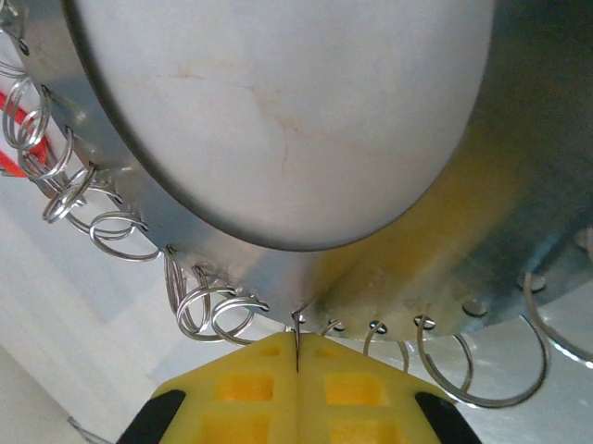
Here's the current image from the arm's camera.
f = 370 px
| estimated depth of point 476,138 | 0.054 m |
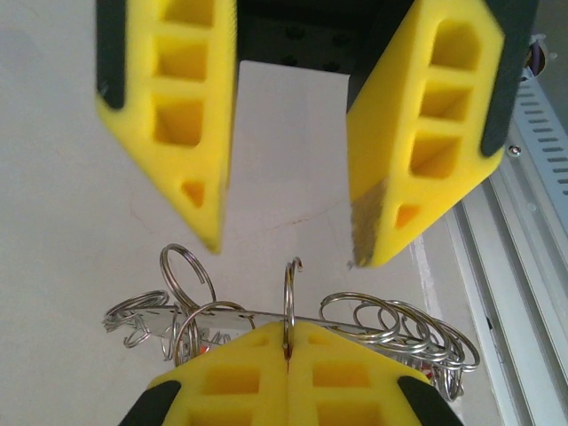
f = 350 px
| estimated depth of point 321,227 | 0.288 m |
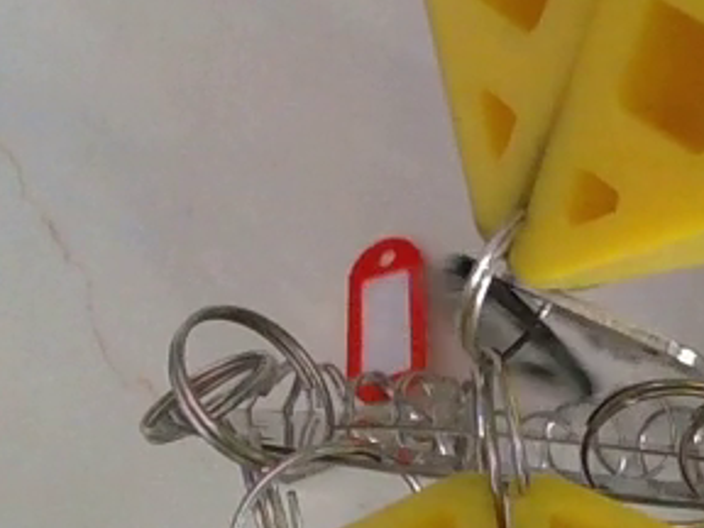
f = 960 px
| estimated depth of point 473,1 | 0.087 m |
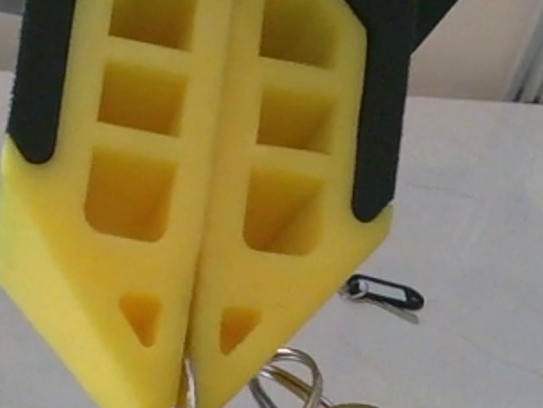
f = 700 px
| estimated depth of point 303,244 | 0.096 m |
